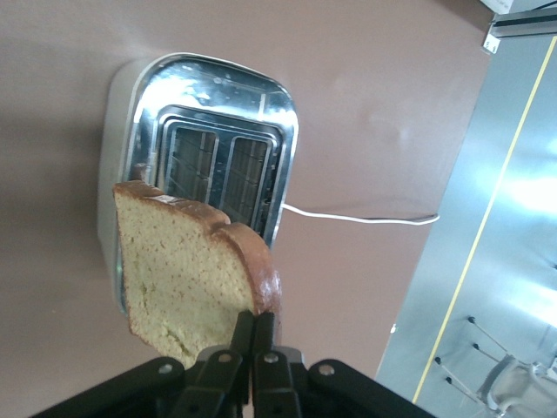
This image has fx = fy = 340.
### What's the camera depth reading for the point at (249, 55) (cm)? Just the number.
46.0

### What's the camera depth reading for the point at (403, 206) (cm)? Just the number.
75.0

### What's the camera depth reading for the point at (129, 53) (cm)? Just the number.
38.8

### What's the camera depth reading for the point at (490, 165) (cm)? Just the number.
243.2

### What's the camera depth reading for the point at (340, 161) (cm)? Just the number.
61.2

